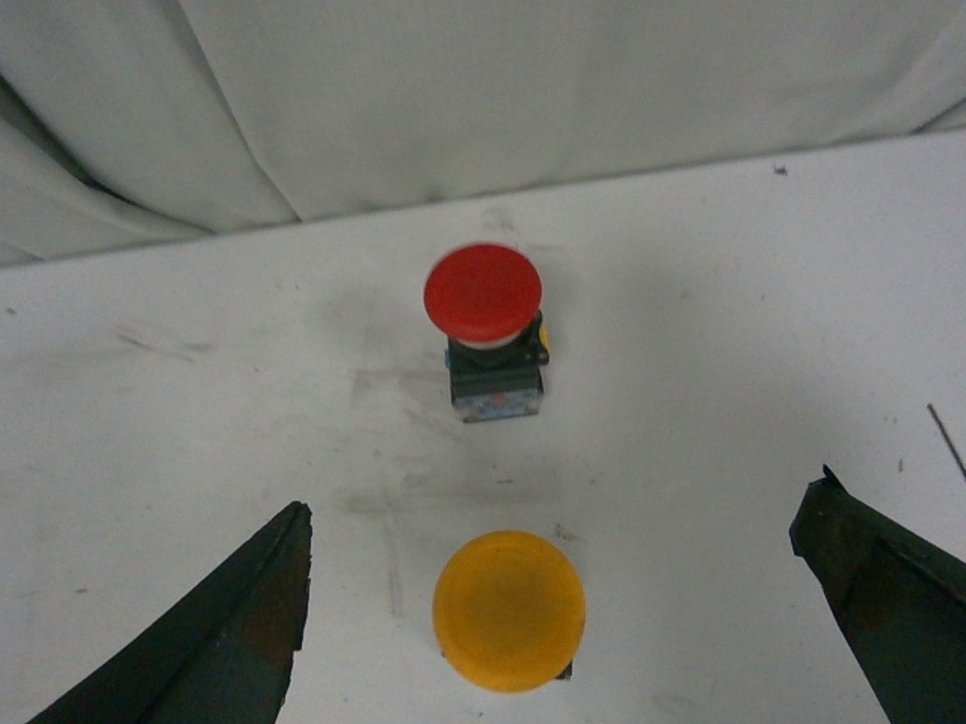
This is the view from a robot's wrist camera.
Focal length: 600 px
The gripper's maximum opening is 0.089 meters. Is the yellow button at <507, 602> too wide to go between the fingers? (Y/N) N
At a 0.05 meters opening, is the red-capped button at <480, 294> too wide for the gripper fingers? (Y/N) N
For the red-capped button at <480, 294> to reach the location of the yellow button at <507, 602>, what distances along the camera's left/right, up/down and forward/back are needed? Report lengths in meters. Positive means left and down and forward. [-0.007, 0.080, -0.042]
